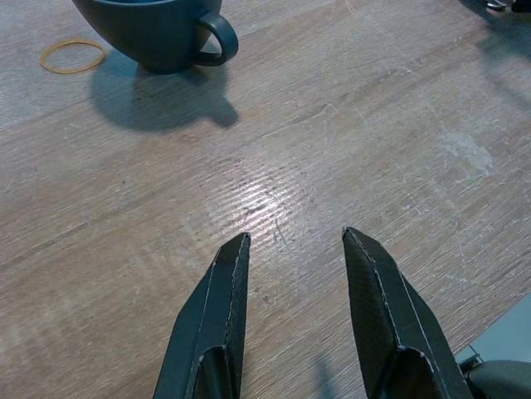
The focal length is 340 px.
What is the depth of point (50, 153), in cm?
20.4
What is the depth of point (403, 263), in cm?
17.5
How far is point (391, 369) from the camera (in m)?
0.07
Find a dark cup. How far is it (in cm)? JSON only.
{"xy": [157, 29], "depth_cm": 18.9}
